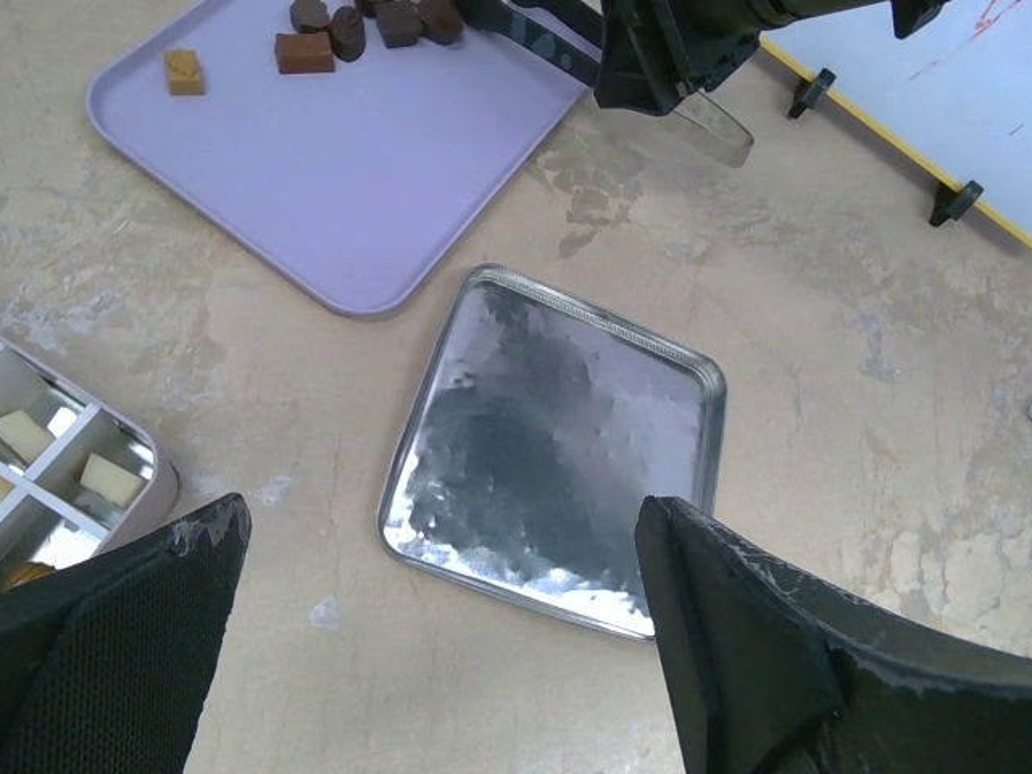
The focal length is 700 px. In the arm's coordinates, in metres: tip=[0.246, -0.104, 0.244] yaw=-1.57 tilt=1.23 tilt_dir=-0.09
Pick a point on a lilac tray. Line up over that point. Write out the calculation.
Lilac tray: at (344, 165)
Where the gripper would land: (361, 605)
Offset right in the image ≈ -0.031 m
Offset up in the image ≈ 0.263 m
Image right, in the arm's axes = (cos(yaw), sin(yaw)) = (cos(-1.57), sin(-1.57)) = (0.001, -1.000)
Image up, in the arm's axes = (-sin(yaw), cos(yaw)) = (1.000, 0.001)
Move = offset right × image right + offset up × image up = -0.031 × (0.001, -1.000) + 0.263 × (1.000, 0.001) = (0.263, 0.031) m
New position = tip + move = (0.246, -0.104) + (0.263, 0.031) = (0.509, -0.073) m
Length of the move = √(0.263² + 0.031²) = 0.265 m
Already lined up (within 0.02 m)? 0.265 ≥ 0.02, so no
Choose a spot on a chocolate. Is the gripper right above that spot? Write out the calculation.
Chocolate: at (344, 41)
Where the gripper would land: (361, 605)
Offset right in the image ≈ -0.039 m
Offset up in the image ≈ 0.349 m
Image right, in the arm's axes = (cos(yaw), sin(yaw)) = (cos(-1.57), sin(-1.57)) = (0.001, -1.000)
Image up, in the arm's axes = (-sin(yaw), cos(yaw)) = (1.000, 0.001)
Move = offset right × image right + offset up × image up = -0.039 × (0.001, -1.000) + 0.349 × (1.000, 0.001) = (0.349, 0.039) m
New position = tip + move = (0.246, -0.104) + (0.349, 0.039) = (0.595, -0.065) m
Length of the move = √(0.349² + 0.039²) = 0.351 m
Lined up (within 0.02 m)? 0.351 ≥ 0.02, so no
